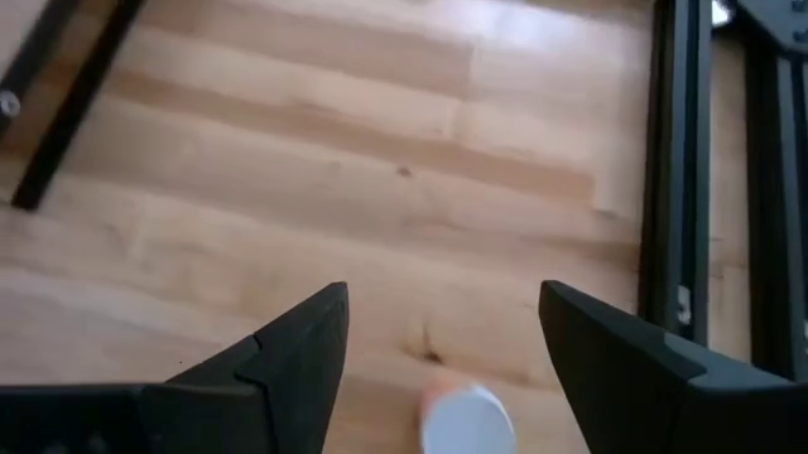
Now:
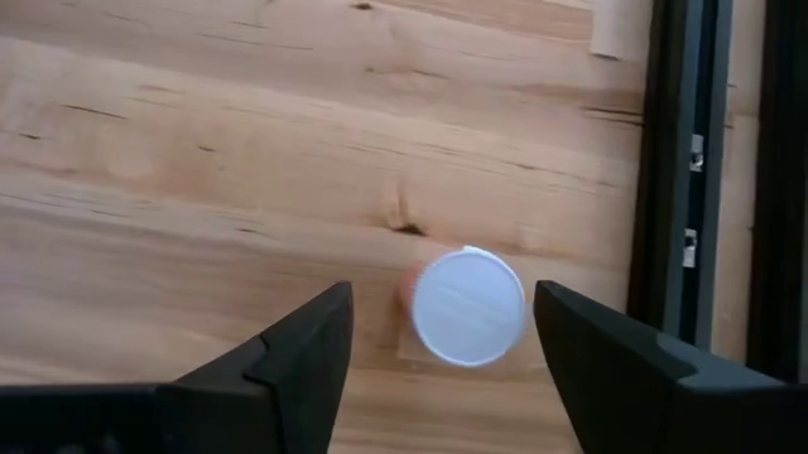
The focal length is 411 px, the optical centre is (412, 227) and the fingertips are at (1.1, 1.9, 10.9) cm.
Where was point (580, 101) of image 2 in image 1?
[582, 251]
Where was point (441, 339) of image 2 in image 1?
out of view
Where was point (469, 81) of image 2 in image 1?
[486, 232]
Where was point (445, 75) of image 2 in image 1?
[466, 227]
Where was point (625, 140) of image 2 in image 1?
[624, 285]
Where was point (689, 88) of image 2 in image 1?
[676, 243]
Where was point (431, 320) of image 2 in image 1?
[440, 435]
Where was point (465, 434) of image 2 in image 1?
out of view
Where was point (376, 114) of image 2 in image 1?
[410, 258]
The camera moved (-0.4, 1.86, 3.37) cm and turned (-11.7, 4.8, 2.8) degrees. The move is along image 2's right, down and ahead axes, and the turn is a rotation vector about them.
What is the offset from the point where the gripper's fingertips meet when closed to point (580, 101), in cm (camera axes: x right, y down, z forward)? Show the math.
Same point in image 1: (582, 251)
Lens distortion: small
With the camera's turn undone = (582, 251) rotated by (11.7, -4.8, -2.8) degrees = (543, 160)
Shift in y = 160 − 101 = 59 px
Pixels from centre = 160 − 227 = -67 px
Depth = (focal length × move down − pixels from centre × move ahead) / shift = (411 × 1.86 − (-67) × 3.37) / 59 = (764.46 − (-225.79)) / 59 = 990.25 / 59 = 16.8 cm
Right of the camera = (x − centre x) × depth / focal length = (580 − 412) × 16.8 / 411 = 6.9 cm
Down from the camera = (y − centre y) × depth / focal length = (101 − 227) × 16.8 / 411 = -5.2 cm
Offset = (right, down, depth) − fingertips = (6.9, -5.2, 16.8) − (1.1, 1.9, 10.9) = (5.8, -7.1, 5.9) cm
If I closed now, would that point be between the fingertips? no
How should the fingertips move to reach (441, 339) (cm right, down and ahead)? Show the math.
Same point in image 1: out of view, so can't triangulate
Depth by eye ≈ 10.6 cm
Right of the camera = (x − centre x) × depth / focal length = (441 − 412) × 10.6 / 411 = 0.7 cm
Down from the camera = (y − centre y) × depth / focal length = (339 − 227) × 10.6 / 411 = 2.9 cm
Offset = (right, down, depth) − fingertips = (0.7, 2.9, 10.6) − (1.1, 1.9, 10.9) = (-0.4, 1.0, -0.3) cm
If I closed now, would that point be between the fingertips? yes
